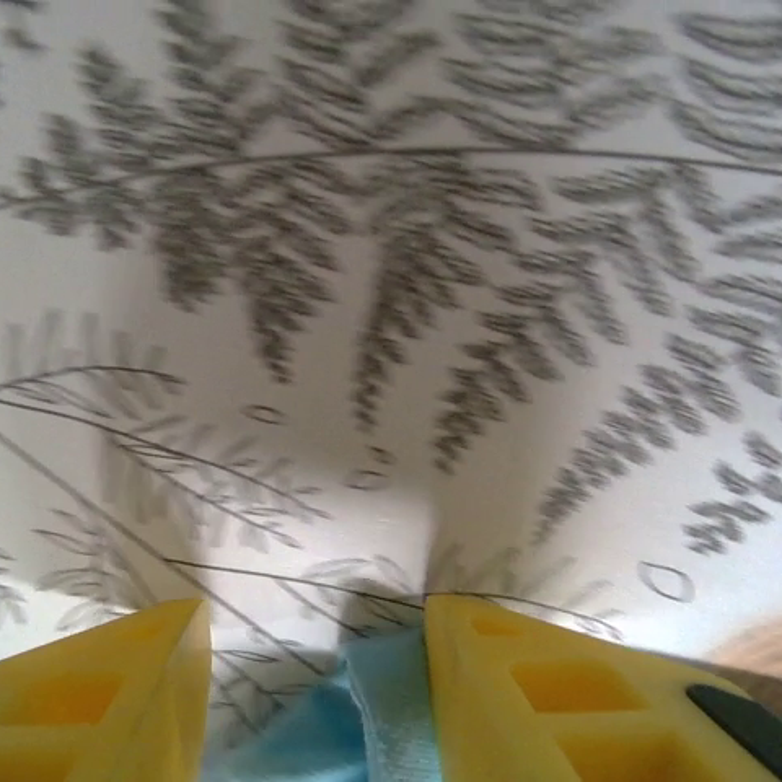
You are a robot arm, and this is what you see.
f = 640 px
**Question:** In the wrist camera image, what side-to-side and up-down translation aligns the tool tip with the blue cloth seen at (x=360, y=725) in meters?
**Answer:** Right: 0.01 meters, down: 0.02 meters.

